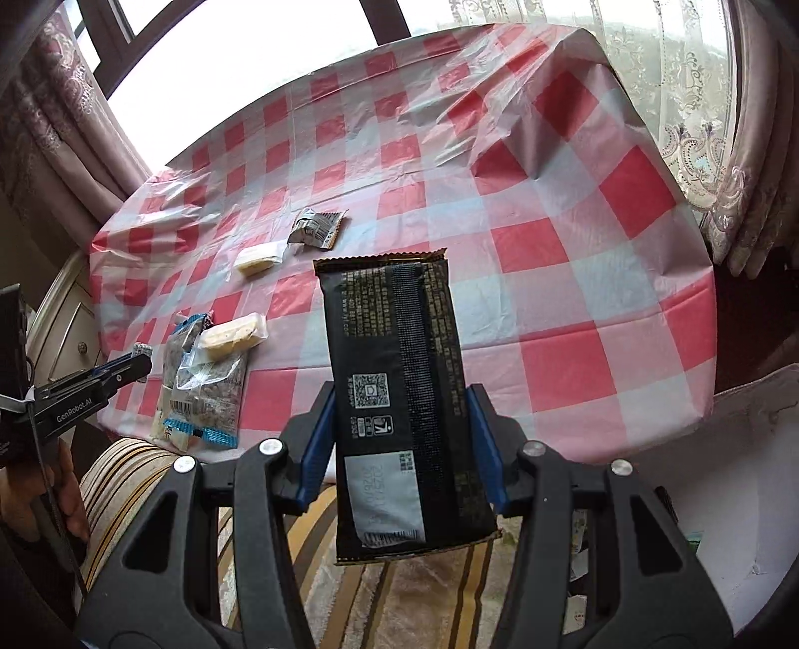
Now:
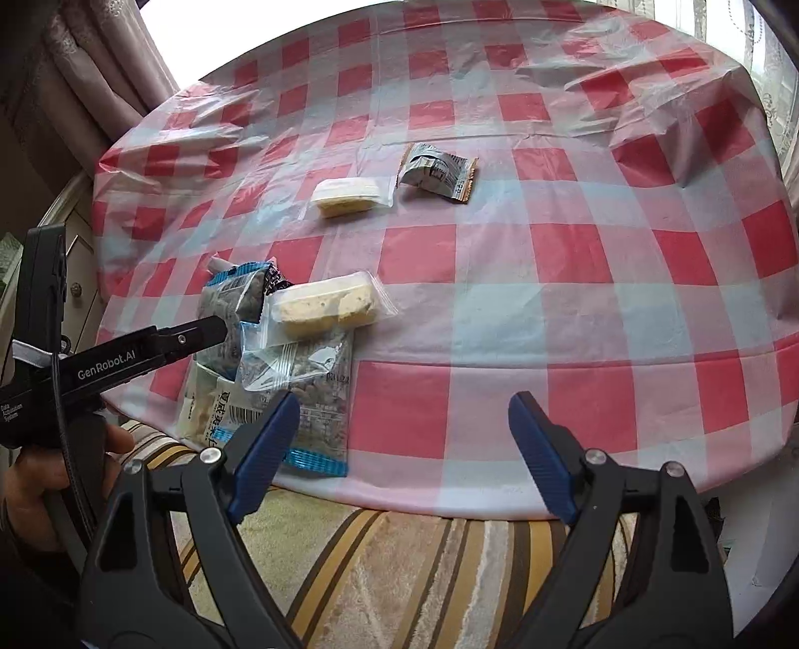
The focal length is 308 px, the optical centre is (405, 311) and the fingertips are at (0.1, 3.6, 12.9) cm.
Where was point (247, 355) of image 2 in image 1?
[181, 370]
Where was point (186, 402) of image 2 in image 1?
[157, 414]
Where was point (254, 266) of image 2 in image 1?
[197, 317]
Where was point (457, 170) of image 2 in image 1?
[328, 224]
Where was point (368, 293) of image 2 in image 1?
[253, 326]
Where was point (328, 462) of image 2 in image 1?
[226, 437]
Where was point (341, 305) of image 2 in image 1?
[236, 335]
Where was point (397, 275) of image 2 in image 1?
[277, 311]
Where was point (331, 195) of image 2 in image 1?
[244, 261]
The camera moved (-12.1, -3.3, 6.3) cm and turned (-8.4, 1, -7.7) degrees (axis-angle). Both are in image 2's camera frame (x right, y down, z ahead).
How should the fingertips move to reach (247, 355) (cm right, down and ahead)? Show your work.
Match in image 1: (181, 370)
Lens distortion: too large to triangulate
Depth ~ 15.7 cm
Right of the camera ~ -8.9 cm
Down from the camera ~ 2.5 cm
Offset = (right, down, depth) - fingertips = (-8.9, 2.5, 15.7) - (0.1, 3.6, 12.9) = (-9.0, -1.1, 2.8) cm
Would the fingertips close on that exact spot? no
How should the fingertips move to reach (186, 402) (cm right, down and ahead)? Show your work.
Match in image 1: (157, 414)
Lens distortion: too large to triangulate
Depth ~ 19.3 cm
Right of the camera ~ -17.6 cm
Down from the camera ~ 7.3 cm
Offset = (right, down, depth) - fingertips = (-17.6, 7.3, 19.3) - (0.1, 3.6, 12.9) = (-17.7, 3.7, 6.4) cm
Would the fingertips close on that exact spot? no
